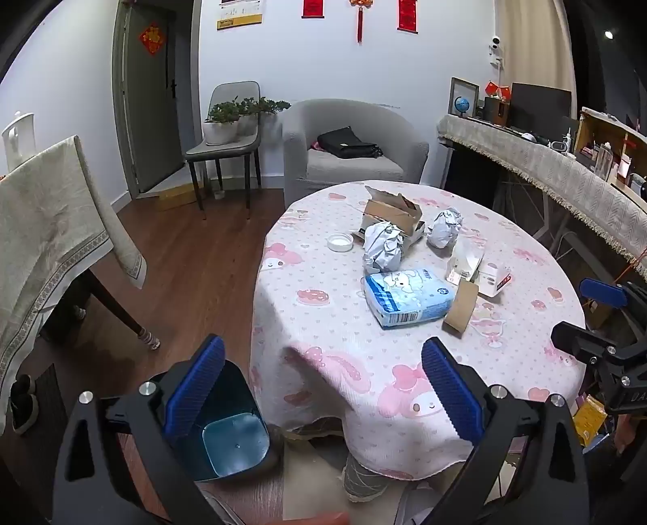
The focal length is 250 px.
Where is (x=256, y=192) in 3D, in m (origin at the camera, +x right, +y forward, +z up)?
(-0.470, 1.709, 0.548)

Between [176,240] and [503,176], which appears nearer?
[176,240]

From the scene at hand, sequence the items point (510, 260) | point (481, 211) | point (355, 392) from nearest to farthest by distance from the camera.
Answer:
point (355, 392), point (510, 260), point (481, 211)

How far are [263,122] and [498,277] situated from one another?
5.513 feet

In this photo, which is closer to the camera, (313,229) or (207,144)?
(313,229)

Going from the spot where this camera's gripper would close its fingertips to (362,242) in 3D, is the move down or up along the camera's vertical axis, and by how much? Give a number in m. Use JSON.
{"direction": "up", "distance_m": 0.065}

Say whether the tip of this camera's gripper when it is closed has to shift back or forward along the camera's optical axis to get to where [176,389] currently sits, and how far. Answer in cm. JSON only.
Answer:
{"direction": "back", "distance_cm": 6.5}

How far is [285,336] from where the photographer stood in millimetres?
199

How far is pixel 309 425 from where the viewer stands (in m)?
0.298

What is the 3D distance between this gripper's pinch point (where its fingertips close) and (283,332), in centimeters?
8.1

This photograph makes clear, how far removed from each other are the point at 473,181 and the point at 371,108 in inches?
32.92

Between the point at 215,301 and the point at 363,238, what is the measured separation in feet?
2.528

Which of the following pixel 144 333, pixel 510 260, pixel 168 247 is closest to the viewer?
pixel 510 260

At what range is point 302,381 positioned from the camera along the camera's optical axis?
21.9 cm

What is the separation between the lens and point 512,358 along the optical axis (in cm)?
16.9

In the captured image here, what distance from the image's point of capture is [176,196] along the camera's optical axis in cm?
152.0

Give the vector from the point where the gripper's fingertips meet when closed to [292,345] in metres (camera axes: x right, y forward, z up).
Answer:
(-0.022, 0.061, -0.028)

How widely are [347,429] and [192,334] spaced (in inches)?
30.49

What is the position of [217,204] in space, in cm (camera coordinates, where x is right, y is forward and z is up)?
(-71.4, 156.6, 43.8)

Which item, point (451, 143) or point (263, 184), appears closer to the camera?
point (451, 143)

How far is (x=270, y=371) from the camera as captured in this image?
23.8cm

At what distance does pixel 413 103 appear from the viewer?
135.1 cm

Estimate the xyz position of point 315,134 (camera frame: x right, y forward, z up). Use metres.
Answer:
(-0.036, 1.345, 0.804)

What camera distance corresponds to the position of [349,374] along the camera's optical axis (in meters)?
0.168

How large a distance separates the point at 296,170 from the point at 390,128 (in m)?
0.600

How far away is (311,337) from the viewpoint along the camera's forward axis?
0.638 ft

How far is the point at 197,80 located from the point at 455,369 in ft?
6.494
